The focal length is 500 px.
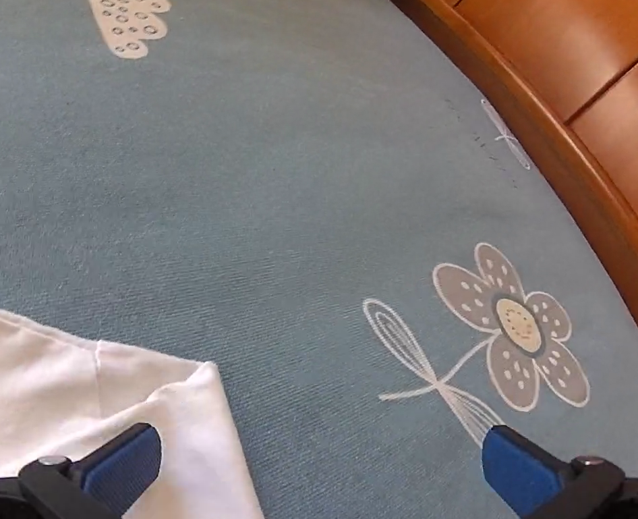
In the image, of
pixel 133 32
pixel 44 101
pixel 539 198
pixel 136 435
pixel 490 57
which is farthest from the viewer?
pixel 490 57

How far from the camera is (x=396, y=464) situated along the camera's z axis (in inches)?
7.83

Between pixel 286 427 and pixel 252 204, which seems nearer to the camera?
pixel 286 427

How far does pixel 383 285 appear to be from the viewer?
0.270 m

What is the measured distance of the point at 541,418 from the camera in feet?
0.938

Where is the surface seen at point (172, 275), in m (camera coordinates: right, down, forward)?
(-0.058, 0.005, 0.192)

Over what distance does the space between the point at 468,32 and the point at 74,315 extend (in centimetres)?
68.7

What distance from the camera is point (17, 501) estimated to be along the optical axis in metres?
0.075

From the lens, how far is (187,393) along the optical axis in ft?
0.520

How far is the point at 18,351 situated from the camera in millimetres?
131

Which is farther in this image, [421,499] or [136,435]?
[421,499]

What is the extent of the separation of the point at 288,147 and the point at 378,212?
0.226 ft

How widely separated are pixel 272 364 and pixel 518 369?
186mm

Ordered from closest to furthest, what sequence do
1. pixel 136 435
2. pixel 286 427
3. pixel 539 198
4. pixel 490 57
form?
1. pixel 136 435
2. pixel 286 427
3. pixel 539 198
4. pixel 490 57

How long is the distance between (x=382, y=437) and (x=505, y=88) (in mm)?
584

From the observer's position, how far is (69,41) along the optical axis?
24.1cm

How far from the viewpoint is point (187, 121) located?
0.256 metres

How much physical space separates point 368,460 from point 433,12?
0.705m

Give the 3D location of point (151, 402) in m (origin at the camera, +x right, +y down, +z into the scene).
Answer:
(-0.054, 0.045, 0.149)

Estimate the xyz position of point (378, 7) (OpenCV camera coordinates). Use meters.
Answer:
(0.085, -0.369, 0.662)

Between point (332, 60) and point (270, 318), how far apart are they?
29.9cm

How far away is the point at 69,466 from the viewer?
9.3 centimetres

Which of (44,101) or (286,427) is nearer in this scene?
(286,427)
